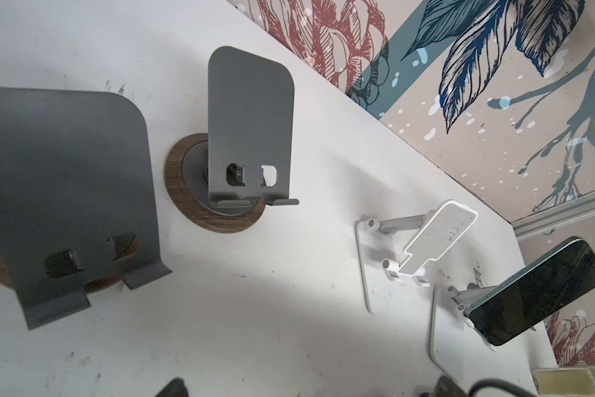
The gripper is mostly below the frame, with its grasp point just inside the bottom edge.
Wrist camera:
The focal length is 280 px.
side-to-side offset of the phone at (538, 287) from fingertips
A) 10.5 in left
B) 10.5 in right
B)
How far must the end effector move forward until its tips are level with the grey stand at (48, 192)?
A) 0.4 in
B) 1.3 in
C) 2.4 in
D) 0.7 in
C)
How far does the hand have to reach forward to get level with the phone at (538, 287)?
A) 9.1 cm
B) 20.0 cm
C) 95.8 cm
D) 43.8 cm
B)
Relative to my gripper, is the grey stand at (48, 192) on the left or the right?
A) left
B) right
A)
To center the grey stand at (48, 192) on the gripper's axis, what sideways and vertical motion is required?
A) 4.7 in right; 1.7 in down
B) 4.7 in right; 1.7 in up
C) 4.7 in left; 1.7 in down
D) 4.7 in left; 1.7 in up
D)
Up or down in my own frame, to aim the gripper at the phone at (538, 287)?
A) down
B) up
A)
